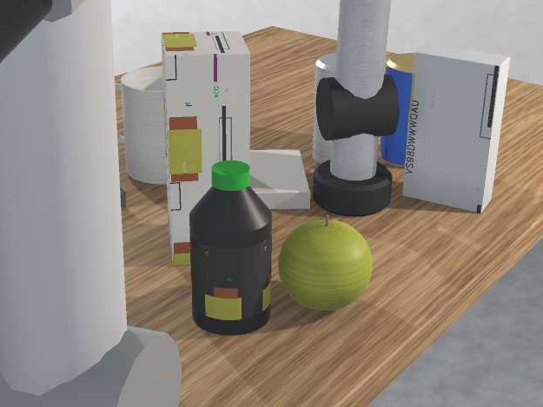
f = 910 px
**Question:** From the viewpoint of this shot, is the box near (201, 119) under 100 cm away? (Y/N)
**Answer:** Y

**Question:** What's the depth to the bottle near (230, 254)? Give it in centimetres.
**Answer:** ~70.8 cm

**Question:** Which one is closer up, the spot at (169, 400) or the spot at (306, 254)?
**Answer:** the spot at (169, 400)

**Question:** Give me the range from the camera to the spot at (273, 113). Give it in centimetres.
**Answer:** ~121.3 cm

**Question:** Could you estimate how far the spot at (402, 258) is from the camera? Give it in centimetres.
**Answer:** ~86.1 cm

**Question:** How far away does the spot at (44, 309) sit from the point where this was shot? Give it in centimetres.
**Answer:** ~44.9 cm

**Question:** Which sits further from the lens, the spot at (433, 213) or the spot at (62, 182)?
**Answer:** the spot at (433, 213)

